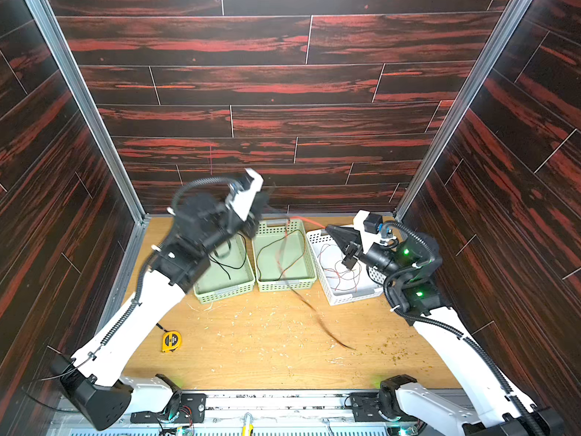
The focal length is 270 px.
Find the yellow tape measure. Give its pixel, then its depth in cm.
(171, 340), 85.9 cm
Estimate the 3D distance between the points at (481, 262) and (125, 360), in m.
0.958
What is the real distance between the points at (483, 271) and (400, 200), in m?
0.483
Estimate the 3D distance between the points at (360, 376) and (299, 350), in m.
0.191
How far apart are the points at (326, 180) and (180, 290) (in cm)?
81.0
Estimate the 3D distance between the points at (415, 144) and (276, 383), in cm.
93.7
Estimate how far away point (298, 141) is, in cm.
95.8
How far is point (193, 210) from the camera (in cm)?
45.0
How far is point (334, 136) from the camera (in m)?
0.945
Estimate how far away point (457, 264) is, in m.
0.896
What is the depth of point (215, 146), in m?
0.971
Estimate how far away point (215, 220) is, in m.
0.475
